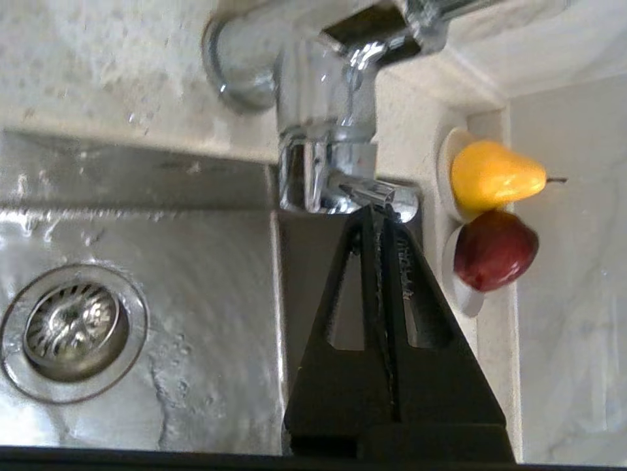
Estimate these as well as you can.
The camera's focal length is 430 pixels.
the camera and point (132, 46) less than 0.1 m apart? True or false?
False.

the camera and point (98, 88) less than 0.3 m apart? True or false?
True.

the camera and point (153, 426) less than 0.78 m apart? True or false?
True.

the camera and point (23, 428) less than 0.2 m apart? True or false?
False.

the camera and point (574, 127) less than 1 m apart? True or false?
True.

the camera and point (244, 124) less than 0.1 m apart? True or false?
False.

